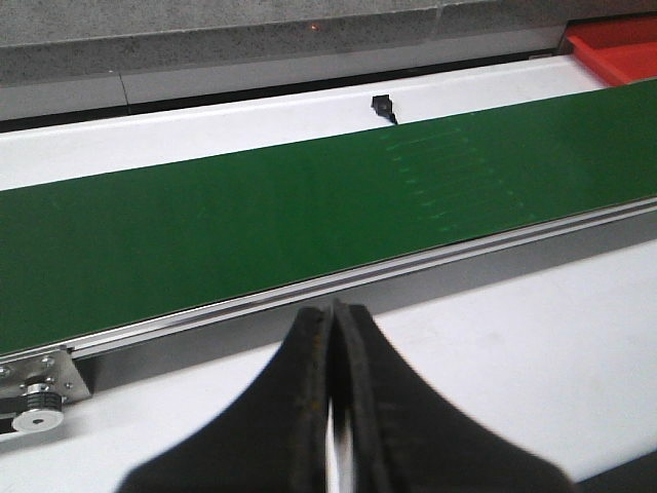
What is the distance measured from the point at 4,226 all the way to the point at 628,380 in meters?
0.48

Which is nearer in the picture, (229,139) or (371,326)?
(371,326)

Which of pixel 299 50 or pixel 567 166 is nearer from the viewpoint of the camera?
pixel 567 166

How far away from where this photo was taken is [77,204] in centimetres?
38.7

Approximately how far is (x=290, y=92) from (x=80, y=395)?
0.41 m

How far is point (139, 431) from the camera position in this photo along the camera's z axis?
13.50 inches

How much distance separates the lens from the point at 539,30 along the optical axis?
68.1 centimetres

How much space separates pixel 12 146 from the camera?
529mm

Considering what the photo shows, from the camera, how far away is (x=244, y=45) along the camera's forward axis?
55.8 centimetres

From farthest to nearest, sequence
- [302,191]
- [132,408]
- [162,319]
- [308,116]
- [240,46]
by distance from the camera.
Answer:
[308,116]
[240,46]
[302,191]
[132,408]
[162,319]

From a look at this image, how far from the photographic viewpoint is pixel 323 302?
416 millimetres

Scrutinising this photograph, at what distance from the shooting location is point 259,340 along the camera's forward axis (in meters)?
0.40

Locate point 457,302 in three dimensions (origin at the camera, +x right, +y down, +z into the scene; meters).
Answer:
(0.109, 0.067, 0.428)

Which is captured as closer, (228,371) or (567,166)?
(228,371)

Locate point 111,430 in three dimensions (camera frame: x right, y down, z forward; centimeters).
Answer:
(-14.7, 14.0, 34.3)

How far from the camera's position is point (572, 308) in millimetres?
426

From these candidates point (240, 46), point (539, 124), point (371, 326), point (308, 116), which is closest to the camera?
point (371, 326)

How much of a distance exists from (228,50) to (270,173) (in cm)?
20.8

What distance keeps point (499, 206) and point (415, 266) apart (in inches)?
3.57

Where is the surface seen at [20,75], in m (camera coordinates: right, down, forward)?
(-0.309, -0.148, 0.507)

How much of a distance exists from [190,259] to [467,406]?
22.6 cm

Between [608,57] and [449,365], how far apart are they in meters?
0.57

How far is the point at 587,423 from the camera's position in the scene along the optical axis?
1.183 ft
